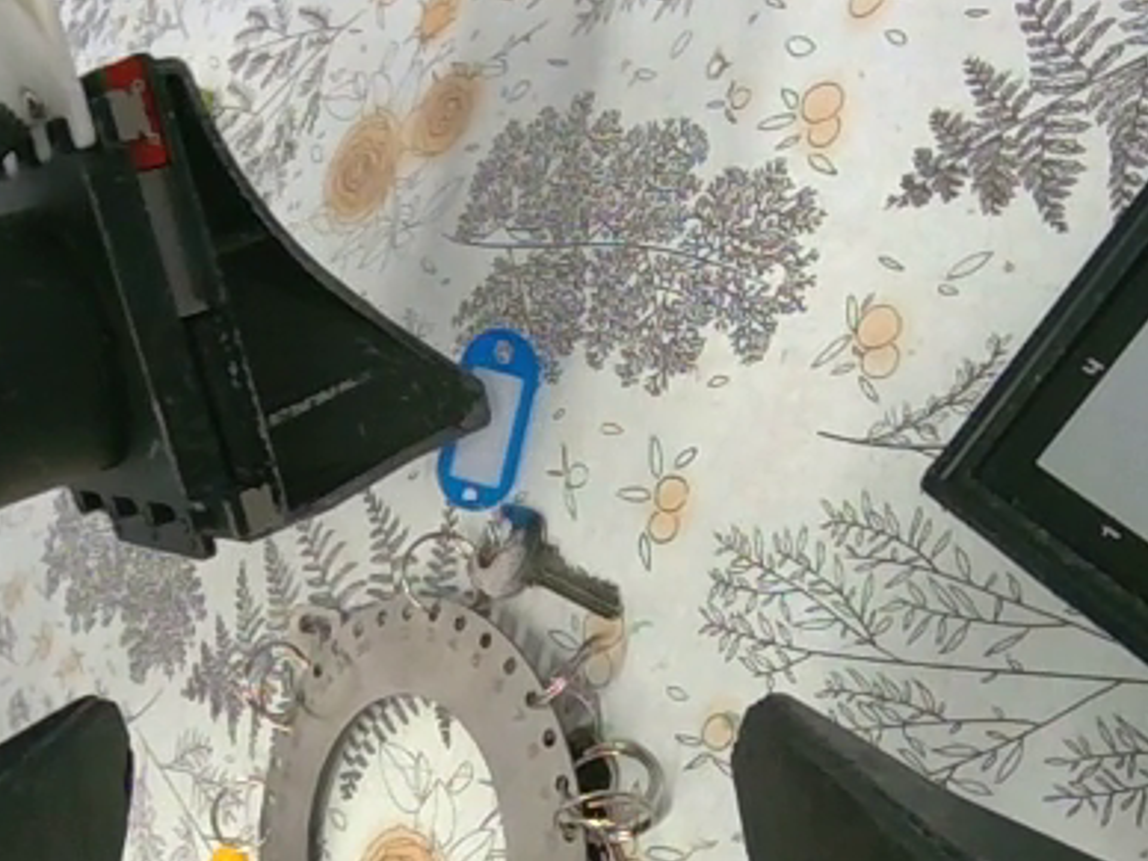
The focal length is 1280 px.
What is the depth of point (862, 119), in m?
0.284
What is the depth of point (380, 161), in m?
0.421
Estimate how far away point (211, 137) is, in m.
0.265
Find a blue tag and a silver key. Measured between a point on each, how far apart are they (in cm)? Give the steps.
Blue tag: pixel (483, 457), depth ≈ 35.5 cm
Silver key: pixel (516, 560), depth ≈ 34.0 cm
Gap across the image ≈ 3.0 cm
Depth gap = 35.5 - 34.0 = 1.5 cm
Distance = sqrt(gap across the image^2 + depth gap^2) = sqrt(3.0^2 + 1.5^2) = 3.4 cm
